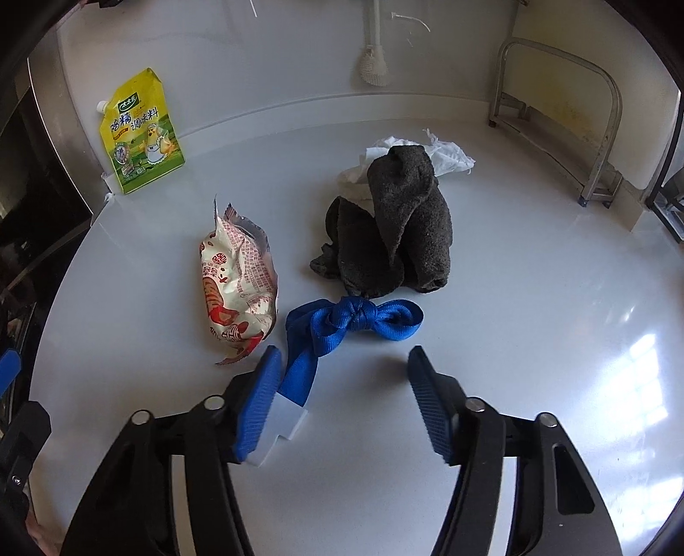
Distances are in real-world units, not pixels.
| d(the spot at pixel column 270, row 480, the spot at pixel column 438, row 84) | 45.9 centimeters |
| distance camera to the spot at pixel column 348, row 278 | 13.8 centimeters |
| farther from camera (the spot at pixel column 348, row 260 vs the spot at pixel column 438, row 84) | the spot at pixel column 438, row 84 |
